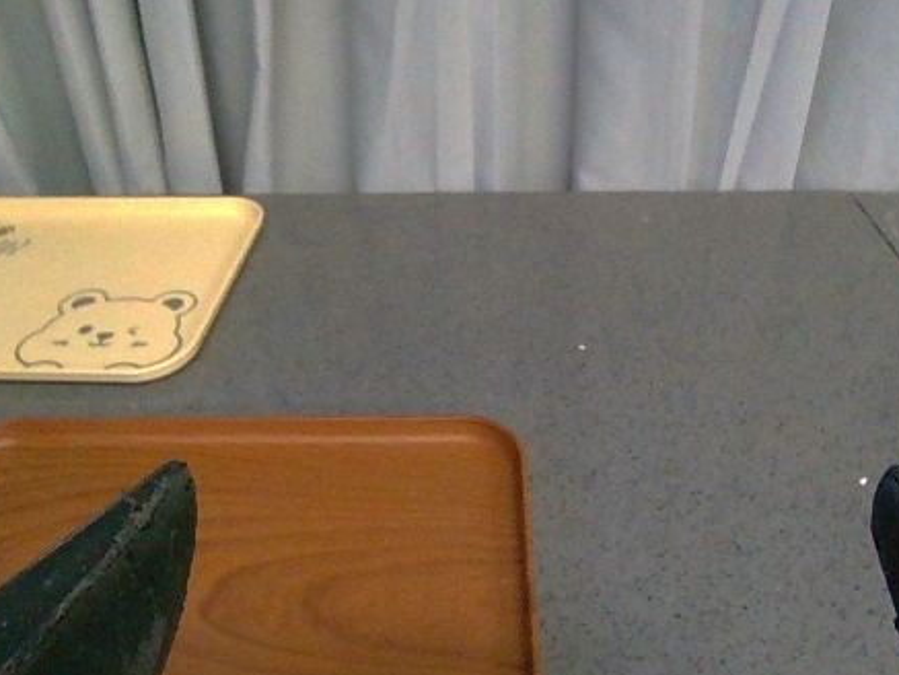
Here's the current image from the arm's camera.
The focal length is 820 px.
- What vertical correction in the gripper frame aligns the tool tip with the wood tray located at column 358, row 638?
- down 22.6 cm
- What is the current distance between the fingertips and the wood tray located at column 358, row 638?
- about 27.7 cm
